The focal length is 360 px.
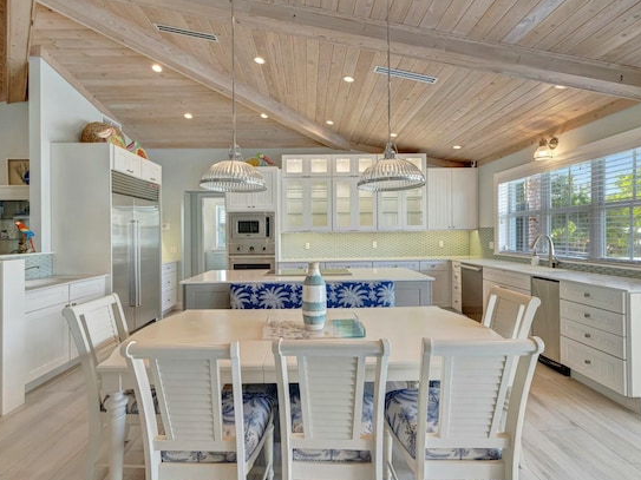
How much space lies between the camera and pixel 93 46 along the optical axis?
3.91 metres

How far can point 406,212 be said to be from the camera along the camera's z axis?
5.69 meters

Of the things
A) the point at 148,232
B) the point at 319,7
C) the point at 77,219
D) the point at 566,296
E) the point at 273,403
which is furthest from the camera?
the point at 148,232

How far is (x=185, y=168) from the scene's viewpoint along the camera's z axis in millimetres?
6123

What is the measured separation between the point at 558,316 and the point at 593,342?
381 mm

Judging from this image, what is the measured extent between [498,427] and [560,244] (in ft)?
11.3

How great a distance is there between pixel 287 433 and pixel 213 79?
403 centimetres

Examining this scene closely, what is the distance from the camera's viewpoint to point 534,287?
3503mm

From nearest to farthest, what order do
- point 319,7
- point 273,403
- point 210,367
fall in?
point 210,367 < point 273,403 < point 319,7

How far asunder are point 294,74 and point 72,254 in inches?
120

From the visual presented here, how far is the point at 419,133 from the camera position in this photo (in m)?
4.85

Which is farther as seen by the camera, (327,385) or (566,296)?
(566,296)

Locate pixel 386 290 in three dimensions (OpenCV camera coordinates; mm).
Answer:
(564, 435, 3140)

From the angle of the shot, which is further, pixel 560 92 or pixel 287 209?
pixel 287 209

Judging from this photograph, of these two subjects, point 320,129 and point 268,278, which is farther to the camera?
point 320,129

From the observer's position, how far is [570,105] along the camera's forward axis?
10.9 feet

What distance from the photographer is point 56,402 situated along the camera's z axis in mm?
2726

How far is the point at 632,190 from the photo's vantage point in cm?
311

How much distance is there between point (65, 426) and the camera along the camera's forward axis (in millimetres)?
2381

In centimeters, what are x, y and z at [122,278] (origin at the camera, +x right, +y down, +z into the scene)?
(-229, 45, 415)

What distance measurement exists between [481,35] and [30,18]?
3859 mm

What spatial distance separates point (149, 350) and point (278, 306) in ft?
6.40

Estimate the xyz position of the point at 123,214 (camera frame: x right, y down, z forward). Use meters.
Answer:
(-2.28, -0.30, 4.16)
